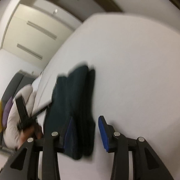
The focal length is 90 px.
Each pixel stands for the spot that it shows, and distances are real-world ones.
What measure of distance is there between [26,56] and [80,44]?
2.570 m

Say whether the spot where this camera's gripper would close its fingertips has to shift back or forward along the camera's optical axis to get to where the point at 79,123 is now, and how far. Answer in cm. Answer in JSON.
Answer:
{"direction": "forward", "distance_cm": 2.4}

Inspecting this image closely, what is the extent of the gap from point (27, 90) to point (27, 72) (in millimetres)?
1372

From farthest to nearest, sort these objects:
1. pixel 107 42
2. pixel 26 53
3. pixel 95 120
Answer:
pixel 26 53
pixel 107 42
pixel 95 120

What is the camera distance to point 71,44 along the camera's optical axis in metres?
0.667

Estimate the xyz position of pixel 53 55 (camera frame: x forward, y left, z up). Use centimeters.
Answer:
(218.1, 104.7, 103.5)

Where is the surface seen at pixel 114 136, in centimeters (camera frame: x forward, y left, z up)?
(7.1, -2.5, -4.4)

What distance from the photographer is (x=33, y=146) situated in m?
0.051

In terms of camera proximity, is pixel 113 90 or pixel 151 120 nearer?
pixel 151 120

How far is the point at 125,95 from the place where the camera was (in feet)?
0.455

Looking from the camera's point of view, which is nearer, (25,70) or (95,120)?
(95,120)

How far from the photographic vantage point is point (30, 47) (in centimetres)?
179.7

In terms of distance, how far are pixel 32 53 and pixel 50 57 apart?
598 millimetres

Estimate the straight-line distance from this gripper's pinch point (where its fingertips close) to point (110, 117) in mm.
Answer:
47

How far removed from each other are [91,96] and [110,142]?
13.5cm

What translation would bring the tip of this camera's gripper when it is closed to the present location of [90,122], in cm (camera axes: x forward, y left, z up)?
(3.1, -0.9, -1.7)

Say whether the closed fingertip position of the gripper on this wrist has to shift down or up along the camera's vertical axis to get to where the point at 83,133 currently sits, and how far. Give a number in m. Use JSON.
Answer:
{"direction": "down", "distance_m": 0.034}

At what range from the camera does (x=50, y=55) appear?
2.171 m

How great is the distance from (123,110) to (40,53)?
2.686 m

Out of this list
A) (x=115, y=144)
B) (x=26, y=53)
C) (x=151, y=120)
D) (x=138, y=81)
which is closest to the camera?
(x=115, y=144)

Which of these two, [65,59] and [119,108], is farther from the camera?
[65,59]

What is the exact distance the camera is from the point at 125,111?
126 millimetres

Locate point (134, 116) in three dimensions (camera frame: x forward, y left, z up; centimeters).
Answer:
(11.2, -6.8, -3.8)

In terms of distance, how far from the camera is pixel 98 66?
0.235 metres

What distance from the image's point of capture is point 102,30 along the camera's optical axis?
1.110ft

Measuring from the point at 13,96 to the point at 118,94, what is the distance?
2.014 m

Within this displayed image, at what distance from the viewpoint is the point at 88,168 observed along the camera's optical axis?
0.111 meters
